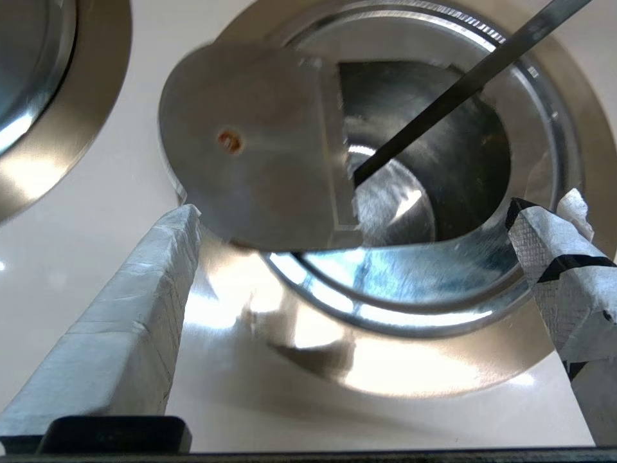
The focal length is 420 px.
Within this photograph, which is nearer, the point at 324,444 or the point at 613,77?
the point at 324,444

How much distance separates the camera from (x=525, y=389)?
0.24m

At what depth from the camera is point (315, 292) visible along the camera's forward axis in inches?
9.54

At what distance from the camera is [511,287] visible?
0.827 ft

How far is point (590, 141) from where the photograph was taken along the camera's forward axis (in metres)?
0.28

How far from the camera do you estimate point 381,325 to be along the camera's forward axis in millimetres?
241

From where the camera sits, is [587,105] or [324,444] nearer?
[324,444]

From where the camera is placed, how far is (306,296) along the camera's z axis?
9.51 inches

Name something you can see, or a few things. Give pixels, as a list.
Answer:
- ring [424,373]

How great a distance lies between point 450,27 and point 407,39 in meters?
0.04

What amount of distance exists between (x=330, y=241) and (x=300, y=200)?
0.103 ft

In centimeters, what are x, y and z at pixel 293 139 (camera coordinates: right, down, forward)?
(-0.9, -5.8, 26.2)

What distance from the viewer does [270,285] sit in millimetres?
244

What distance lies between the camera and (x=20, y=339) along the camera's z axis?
228 mm

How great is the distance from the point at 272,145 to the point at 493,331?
17.7 centimetres

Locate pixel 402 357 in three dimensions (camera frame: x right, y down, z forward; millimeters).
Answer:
(56, 74, 241)

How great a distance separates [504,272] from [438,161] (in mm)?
84
